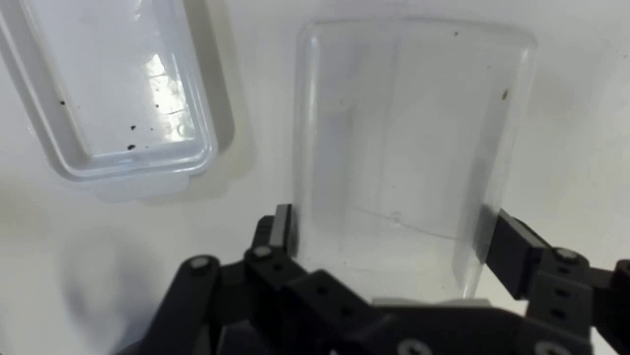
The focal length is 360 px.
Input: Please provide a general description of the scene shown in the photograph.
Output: The photograph shows a pale, smooth surface with two translucent, rounded rectangular plastic items on or above it. One is at the upper left, and the other is near the centre. Black gripper parts with visible screws extend across the bottom of the view.
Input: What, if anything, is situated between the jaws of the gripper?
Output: A clear, rectangular plastic container is between the jaws of the gripper.
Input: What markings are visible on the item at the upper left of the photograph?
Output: Small dark specks.
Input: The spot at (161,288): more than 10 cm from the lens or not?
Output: yes
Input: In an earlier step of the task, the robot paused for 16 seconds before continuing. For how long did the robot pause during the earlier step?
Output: The robot paused for 16 seconds.
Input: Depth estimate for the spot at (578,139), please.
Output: 23.2 cm
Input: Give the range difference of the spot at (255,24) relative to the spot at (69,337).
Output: -8.3 cm
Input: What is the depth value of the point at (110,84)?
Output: 21.2 cm
